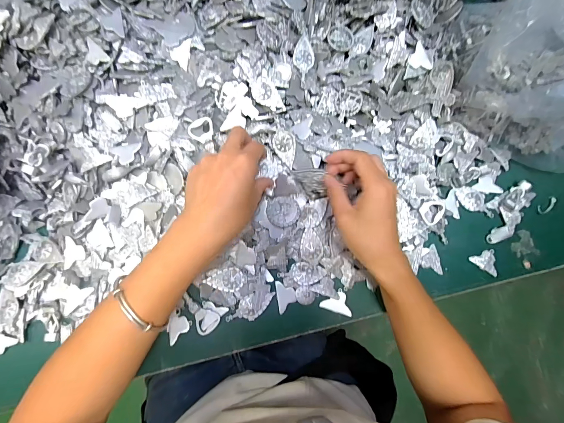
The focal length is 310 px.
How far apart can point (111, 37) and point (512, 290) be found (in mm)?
1304

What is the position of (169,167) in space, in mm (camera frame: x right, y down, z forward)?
(-127, -50, 354)

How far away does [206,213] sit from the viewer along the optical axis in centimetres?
27.4

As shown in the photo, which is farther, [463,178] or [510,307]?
[510,307]

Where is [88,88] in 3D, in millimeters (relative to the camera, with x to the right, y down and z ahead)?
(-212, -135, 343)

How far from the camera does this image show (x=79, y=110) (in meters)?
0.344

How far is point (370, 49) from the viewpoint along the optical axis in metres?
0.393

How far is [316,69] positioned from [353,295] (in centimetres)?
28.4

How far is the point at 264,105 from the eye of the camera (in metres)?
0.375

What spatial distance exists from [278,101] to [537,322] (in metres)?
1.260

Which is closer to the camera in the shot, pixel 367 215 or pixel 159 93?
pixel 367 215

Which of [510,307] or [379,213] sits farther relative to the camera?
[510,307]

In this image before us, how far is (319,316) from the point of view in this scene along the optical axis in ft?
1.188

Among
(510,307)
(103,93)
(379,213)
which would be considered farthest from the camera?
(510,307)

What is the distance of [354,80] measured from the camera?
39.1 centimetres

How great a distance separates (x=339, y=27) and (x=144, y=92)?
0.250m

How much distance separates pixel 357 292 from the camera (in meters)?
0.368

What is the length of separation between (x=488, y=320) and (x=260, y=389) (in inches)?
40.59

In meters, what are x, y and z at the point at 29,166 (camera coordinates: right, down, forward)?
(-0.270, -0.048, 0.334)

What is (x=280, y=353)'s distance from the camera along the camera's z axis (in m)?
0.449

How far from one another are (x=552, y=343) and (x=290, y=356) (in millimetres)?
1156

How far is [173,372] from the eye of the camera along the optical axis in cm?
43.4

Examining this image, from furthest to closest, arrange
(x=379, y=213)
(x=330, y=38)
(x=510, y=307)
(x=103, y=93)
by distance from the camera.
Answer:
(x=510, y=307), (x=330, y=38), (x=103, y=93), (x=379, y=213)
